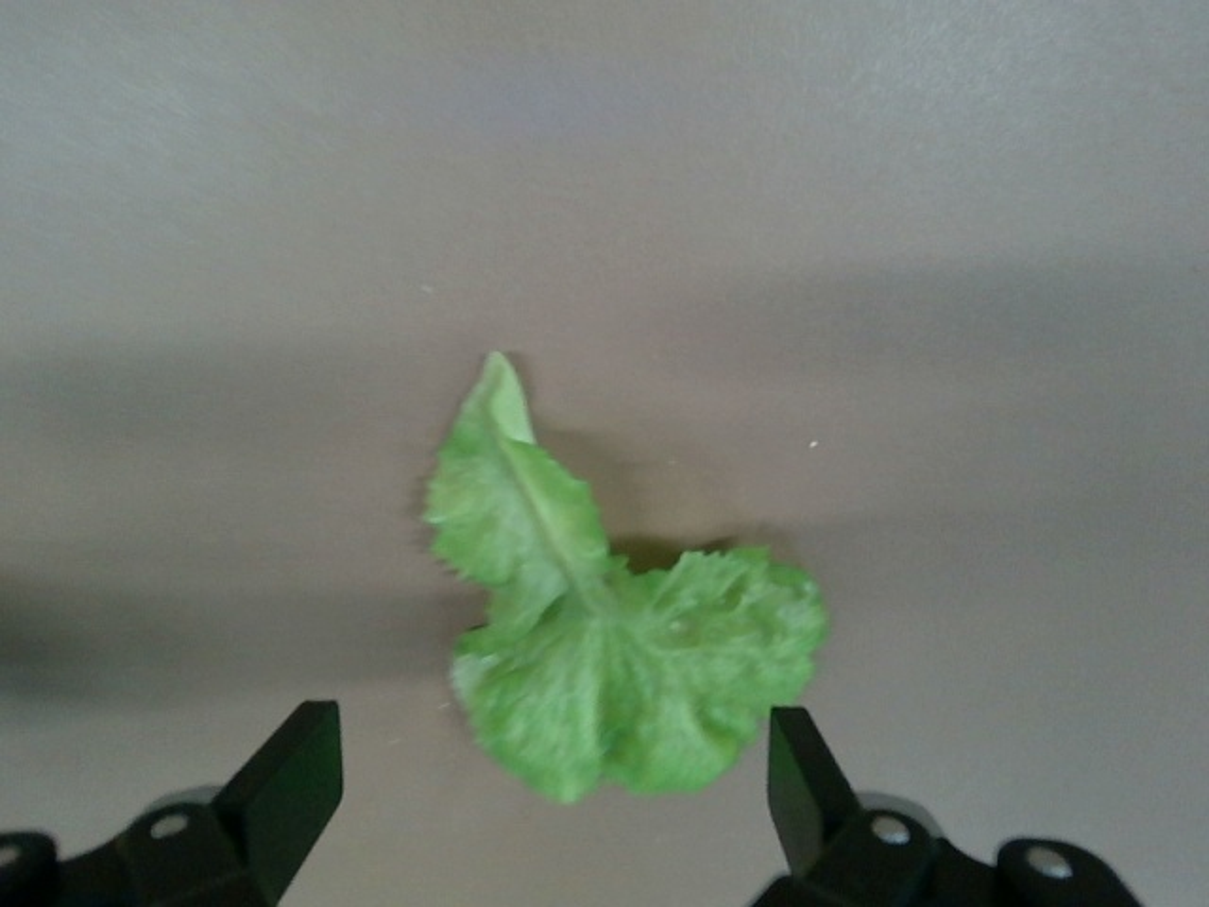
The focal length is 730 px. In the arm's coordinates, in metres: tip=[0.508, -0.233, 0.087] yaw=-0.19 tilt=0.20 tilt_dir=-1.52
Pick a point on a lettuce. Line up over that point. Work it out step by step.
Lettuce: at (607, 654)
Going straight down, the gripper lands at: (561, 576)
Offset right in the image ≈ 0.014 m
Offset up in the image ≈ -0.033 m
Image right, in the arm's axes = (cos(yaw), sin(yaw)) = (cos(-0.19), sin(-0.19)) = (0.982, -0.189)
Image up, in the arm's axes = (-sin(yaw), cos(yaw)) = (0.189, 0.982)
Move = offset right · image right + offset up · image up = 0.014 · (0.982, -0.189) + (-0.033) · (0.189, 0.982) = (0.008, -0.035) m
New position = tip + move = (0.508, -0.233) + (0.008, -0.035) = (0.516, -0.268) m
Distance to move = √(0.008² + (-0.035)²) = 0.036 m
Lined up before moving (within 0.02 m)? 0.036 ≥ 0.02, so no
